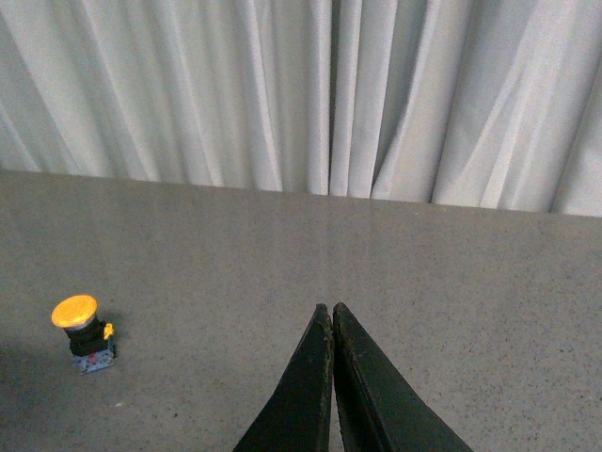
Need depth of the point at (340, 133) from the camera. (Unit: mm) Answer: 592 millimeters
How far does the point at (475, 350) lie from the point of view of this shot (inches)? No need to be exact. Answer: 14 inches
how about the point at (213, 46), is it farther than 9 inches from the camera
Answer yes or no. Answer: yes
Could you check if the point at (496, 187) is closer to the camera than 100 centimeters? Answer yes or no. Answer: yes
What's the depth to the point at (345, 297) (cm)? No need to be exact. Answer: 44 centimeters
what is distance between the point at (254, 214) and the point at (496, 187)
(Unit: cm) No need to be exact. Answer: 38 centimeters
